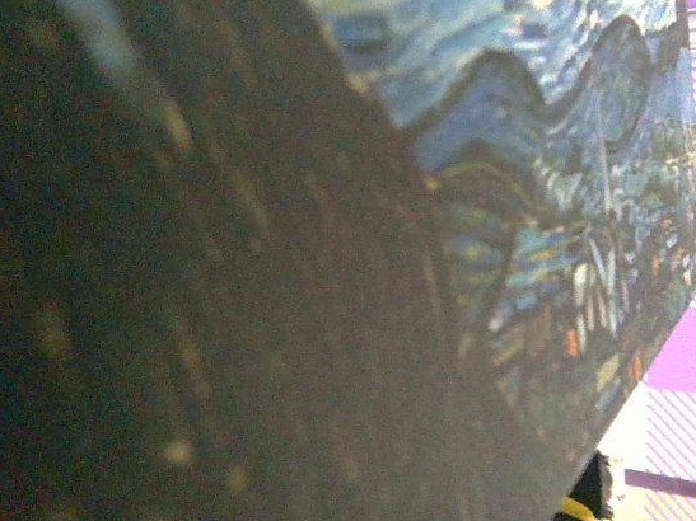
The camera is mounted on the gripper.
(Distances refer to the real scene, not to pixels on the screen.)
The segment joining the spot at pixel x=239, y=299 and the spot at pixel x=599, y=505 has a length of 18 centimeters.
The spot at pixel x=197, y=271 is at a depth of 4 centimeters.
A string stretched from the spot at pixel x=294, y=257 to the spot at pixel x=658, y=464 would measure 59 centimeters.
